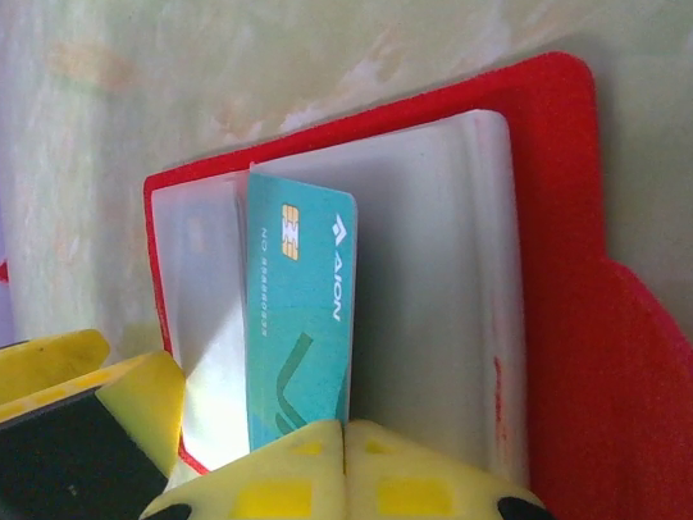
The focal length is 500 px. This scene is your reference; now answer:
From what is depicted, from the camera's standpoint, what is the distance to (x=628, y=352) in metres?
0.068

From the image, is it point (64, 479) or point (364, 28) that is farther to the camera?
point (64, 479)

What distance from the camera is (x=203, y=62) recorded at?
0.158 meters

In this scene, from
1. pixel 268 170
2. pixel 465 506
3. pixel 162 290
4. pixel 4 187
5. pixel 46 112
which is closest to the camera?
pixel 465 506

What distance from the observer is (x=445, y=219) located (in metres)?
0.084

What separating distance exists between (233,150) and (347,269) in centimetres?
7.2

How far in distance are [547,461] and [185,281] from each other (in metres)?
0.128

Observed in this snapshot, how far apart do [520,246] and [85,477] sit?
0.125m

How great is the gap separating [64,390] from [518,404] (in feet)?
0.423

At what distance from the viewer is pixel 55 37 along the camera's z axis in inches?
11.81

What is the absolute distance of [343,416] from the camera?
0.100 meters

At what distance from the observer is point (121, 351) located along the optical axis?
0.794 feet

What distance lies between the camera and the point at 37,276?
396mm

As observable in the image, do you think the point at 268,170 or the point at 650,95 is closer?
the point at 650,95

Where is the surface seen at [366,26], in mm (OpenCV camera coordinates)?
(4, -48, 102)

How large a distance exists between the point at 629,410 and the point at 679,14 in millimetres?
52

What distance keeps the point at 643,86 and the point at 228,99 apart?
0.370 ft

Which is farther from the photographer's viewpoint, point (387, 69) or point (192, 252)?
point (192, 252)

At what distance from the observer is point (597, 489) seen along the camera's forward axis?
73mm

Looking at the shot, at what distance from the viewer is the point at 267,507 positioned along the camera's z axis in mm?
69

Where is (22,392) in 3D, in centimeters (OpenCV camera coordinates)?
(-14.9, 6.1, 22.5)

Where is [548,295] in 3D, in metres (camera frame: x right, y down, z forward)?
(0.031, 0.005, 0.076)

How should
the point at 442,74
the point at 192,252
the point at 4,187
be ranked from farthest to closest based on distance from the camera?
the point at 4,187, the point at 192,252, the point at 442,74
